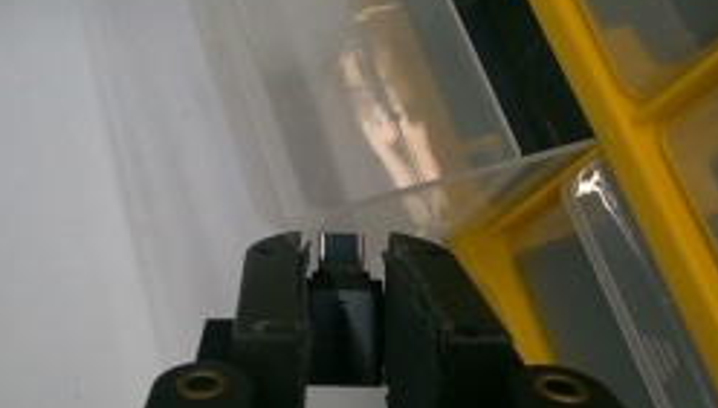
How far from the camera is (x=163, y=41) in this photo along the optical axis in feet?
0.972

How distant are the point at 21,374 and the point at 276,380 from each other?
0.205 meters

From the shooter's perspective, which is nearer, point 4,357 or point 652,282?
point 652,282

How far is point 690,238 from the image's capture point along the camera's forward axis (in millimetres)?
173

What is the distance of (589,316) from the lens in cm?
23.3

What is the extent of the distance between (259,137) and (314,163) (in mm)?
116

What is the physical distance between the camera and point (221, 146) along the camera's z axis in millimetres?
284

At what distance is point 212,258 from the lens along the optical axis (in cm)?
26.4

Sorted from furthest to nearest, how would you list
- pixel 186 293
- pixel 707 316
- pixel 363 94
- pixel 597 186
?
pixel 363 94 > pixel 186 293 > pixel 597 186 > pixel 707 316

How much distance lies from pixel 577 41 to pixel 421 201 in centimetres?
6.3

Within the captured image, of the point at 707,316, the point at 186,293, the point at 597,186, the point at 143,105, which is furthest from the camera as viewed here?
the point at 143,105

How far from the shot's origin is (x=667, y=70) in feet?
0.567

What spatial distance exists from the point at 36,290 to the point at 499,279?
0.190m

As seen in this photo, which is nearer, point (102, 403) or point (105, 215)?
point (102, 403)

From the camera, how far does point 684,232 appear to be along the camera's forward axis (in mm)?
173

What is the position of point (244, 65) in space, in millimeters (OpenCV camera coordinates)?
(-33, -40, 181)

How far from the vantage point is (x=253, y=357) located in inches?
2.85

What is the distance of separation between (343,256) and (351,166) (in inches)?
7.35

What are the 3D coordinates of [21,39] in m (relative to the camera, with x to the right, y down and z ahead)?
(-0.158, -0.078, 0.281)

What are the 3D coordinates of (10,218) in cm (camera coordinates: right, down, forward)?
(-14.8, 0.6, 25.1)

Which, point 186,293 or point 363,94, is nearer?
point 186,293

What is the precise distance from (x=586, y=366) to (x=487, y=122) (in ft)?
0.329

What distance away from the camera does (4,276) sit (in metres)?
0.242
